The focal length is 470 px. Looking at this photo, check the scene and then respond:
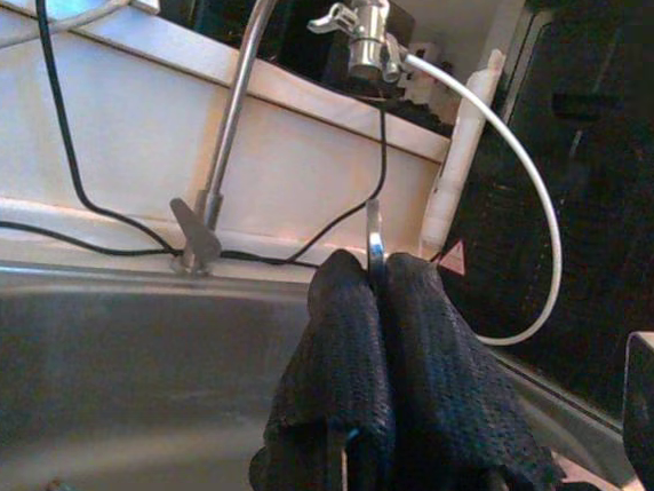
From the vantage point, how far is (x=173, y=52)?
1.464 feet

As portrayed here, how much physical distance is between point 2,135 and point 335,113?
1.129 feet

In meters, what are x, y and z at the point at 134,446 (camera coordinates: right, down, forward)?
(-0.188, 0.197, 0.448)

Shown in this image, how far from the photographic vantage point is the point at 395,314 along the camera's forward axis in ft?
0.251

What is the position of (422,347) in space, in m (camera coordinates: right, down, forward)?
(0.014, 0.015, 0.066)

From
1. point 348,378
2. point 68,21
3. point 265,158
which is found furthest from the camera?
point 265,158

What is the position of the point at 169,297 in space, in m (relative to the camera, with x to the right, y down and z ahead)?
(-0.150, 0.049, 0.439)

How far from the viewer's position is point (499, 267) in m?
0.541

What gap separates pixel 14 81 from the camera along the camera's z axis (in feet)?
1.281

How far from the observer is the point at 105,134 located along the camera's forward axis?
451 millimetres

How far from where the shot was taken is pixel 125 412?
1.456ft

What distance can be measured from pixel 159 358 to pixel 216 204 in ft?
0.536

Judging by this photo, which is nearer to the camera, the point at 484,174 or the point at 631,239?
the point at 631,239

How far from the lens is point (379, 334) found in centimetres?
7.1

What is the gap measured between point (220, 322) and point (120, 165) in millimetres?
190

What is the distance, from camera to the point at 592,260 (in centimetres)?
46.0

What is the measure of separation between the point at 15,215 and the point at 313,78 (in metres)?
0.379

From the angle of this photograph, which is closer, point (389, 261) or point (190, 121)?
point (389, 261)

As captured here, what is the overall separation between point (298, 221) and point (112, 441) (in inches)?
12.99

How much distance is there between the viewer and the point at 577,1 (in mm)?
500

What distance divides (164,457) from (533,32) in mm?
625

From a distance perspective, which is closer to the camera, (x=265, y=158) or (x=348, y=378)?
(x=348, y=378)

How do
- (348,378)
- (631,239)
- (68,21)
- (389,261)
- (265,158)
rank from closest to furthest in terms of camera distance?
(348,378) < (389,261) < (68,21) < (631,239) < (265,158)
